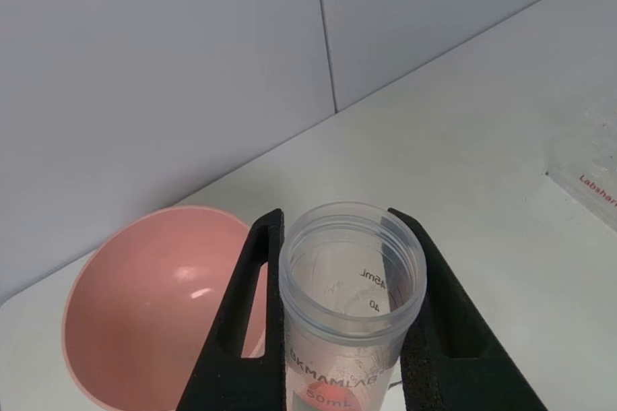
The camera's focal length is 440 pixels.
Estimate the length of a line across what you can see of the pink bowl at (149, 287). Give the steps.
True size ≈ 14.4 cm
Edges: (100, 405), (184, 207)
Apparent size = √((184 - 100)² + (405 - 207)²) = 215 px
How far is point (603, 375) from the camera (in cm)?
29.2
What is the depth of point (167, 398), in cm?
30.9
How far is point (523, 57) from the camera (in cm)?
43.8
